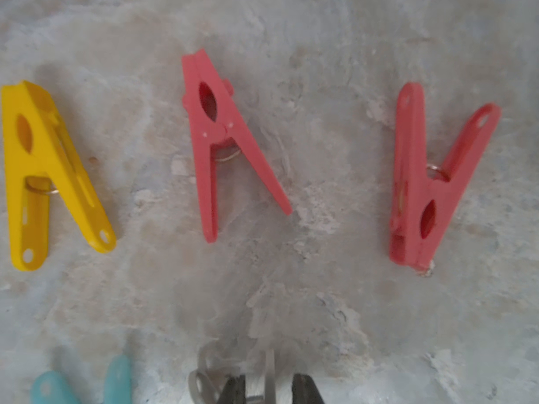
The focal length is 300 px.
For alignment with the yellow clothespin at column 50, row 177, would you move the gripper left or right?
left
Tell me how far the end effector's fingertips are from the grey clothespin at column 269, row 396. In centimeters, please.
1.1 centimeters
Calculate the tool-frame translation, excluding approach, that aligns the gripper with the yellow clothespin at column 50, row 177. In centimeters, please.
left: 7.3 centimeters, up: 5.5 centimeters
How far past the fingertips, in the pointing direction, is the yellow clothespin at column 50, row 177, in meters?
0.031 meters
